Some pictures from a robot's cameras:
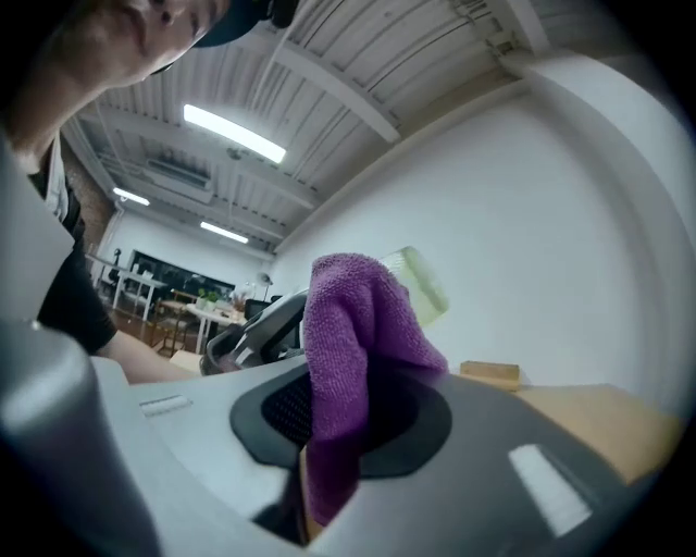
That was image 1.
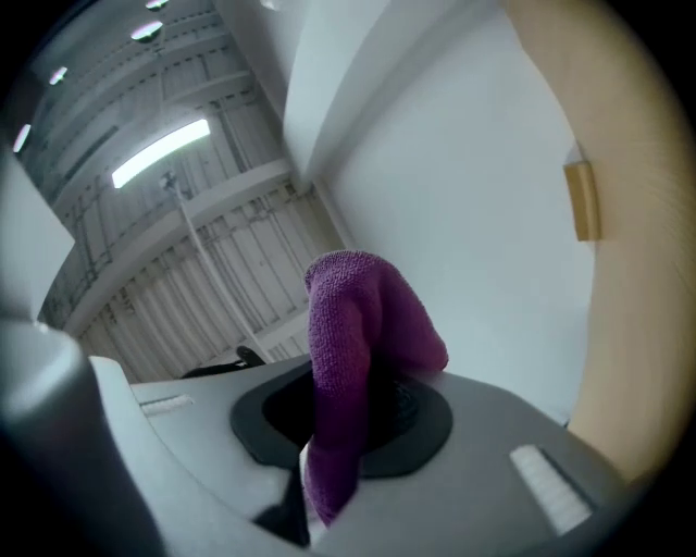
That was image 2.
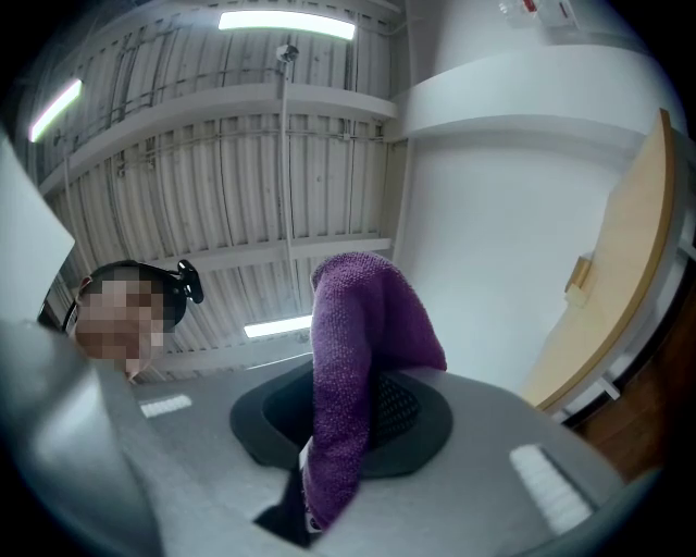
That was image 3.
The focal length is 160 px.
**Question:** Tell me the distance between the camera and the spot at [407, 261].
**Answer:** 6.4 feet

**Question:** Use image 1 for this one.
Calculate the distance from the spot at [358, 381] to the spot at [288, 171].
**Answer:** 8.8 feet

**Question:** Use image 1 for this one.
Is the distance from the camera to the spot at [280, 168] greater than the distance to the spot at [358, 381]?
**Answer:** Yes

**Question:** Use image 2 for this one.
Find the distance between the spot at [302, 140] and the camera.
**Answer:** 3.3 feet

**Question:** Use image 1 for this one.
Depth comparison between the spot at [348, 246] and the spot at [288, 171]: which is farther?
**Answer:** The spot at [288, 171]

